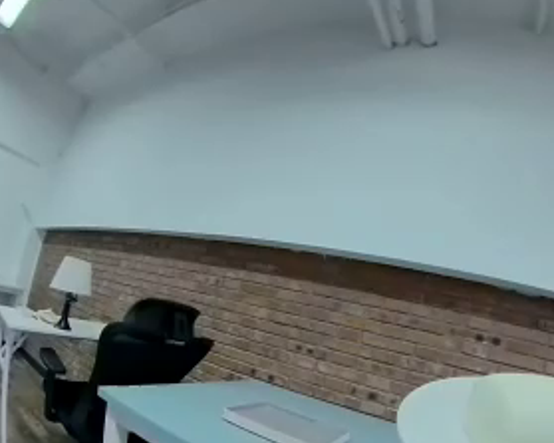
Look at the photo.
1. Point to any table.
(197, 410)
